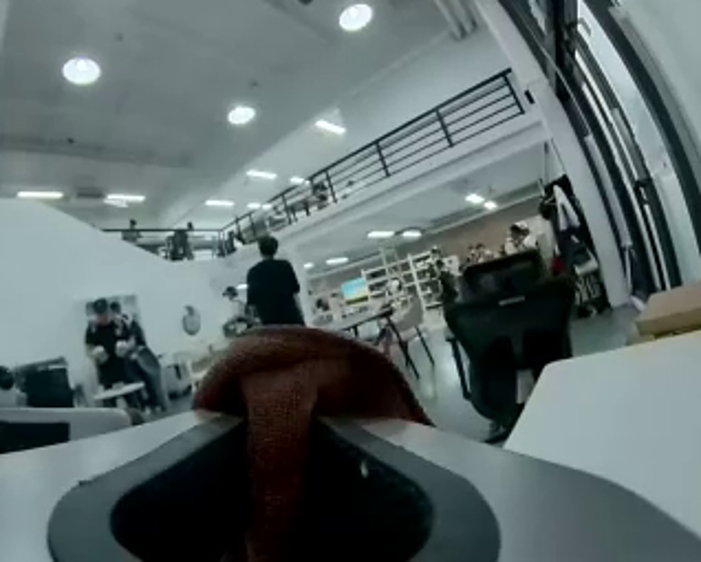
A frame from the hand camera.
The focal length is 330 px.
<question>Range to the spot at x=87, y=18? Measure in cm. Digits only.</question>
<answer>270.5</answer>
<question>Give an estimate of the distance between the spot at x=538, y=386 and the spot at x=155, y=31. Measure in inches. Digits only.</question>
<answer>219.7</answer>
